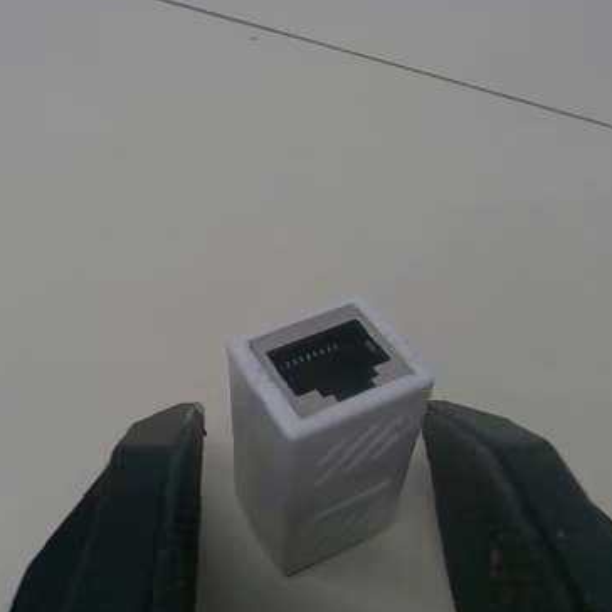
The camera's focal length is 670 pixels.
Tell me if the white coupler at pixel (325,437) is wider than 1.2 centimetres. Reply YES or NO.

YES.

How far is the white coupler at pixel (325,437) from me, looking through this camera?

3.0 inches.

